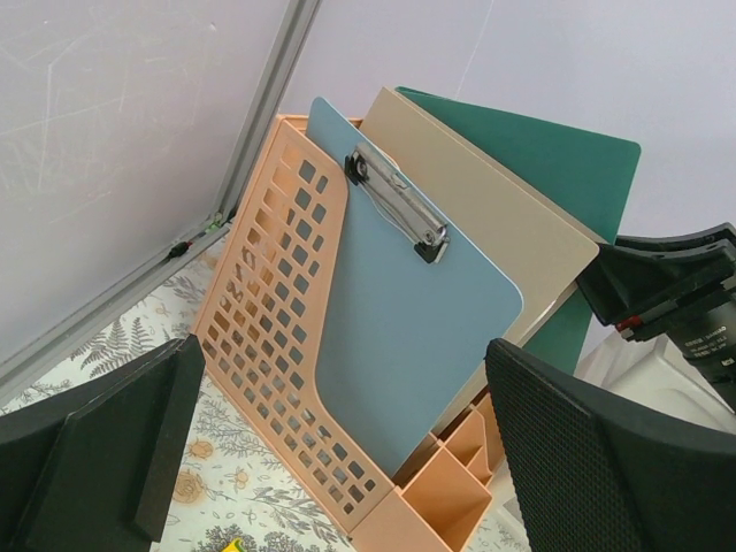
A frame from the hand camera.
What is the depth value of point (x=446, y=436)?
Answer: 19.7 inches
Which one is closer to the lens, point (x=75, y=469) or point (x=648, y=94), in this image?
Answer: Point (x=75, y=469)
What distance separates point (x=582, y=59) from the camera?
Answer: 23.8 inches
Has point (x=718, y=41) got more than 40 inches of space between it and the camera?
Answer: No
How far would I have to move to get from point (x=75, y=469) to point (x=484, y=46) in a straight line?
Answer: 25.9 inches
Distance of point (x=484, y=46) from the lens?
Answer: 24.5 inches
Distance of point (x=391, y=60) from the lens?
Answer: 25.8 inches
